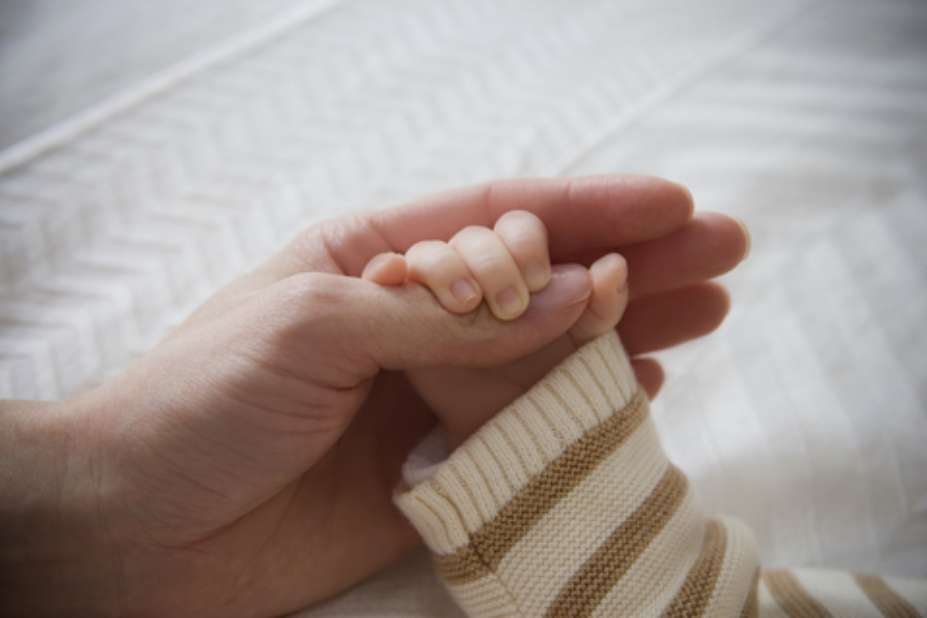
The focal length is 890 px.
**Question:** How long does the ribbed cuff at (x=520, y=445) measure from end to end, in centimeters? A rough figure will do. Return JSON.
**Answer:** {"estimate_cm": 6}

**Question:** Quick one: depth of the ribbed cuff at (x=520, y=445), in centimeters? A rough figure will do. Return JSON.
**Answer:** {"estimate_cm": 20}

